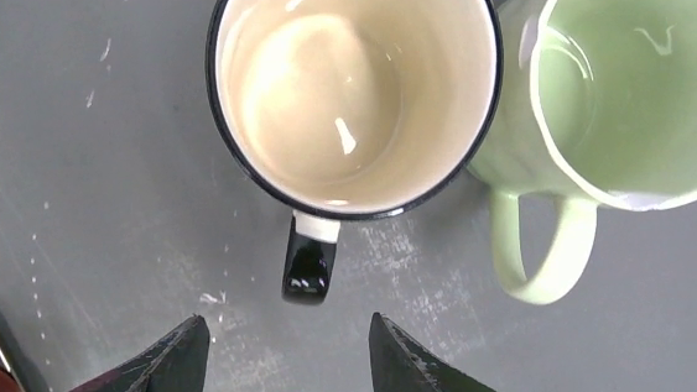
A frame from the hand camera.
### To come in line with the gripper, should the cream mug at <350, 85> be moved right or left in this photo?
left

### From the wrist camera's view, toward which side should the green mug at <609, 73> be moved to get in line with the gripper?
left

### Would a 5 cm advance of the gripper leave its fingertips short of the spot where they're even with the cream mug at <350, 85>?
yes

